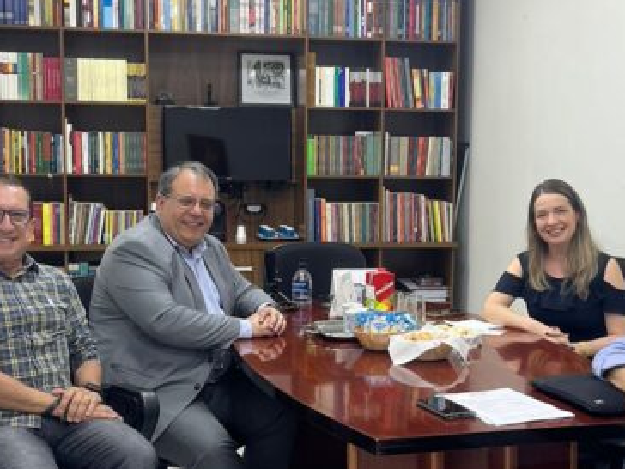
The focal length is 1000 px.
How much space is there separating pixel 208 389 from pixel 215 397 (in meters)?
0.04

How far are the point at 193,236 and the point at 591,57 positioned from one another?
2010 mm

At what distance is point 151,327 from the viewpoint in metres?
3.04

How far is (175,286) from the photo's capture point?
3.20 metres

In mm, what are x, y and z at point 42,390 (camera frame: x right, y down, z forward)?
(-724, 420, 2716)

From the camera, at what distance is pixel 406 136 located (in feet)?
19.5

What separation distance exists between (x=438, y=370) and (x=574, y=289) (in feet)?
2.83

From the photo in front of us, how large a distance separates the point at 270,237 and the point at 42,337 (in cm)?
298

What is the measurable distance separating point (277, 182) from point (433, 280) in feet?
3.57

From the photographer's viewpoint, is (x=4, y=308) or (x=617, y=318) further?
(x=617, y=318)

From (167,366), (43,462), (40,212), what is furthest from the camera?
(40,212)

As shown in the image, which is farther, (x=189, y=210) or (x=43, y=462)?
(x=189, y=210)

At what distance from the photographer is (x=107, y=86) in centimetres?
548

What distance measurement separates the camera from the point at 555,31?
4583mm

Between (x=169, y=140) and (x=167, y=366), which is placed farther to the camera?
(x=169, y=140)

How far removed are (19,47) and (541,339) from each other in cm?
363

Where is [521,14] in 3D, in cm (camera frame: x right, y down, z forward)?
(104, -110, 497)

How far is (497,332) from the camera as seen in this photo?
10.9 feet

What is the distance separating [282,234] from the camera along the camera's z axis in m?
5.72

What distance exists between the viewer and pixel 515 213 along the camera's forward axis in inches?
198

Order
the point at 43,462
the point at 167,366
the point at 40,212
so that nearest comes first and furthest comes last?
the point at 43,462 < the point at 167,366 < the point at 40,212

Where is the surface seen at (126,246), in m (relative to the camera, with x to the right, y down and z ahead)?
(-0.57, 0.04, 3.12)

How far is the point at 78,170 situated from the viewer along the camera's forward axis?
5488 millimetres
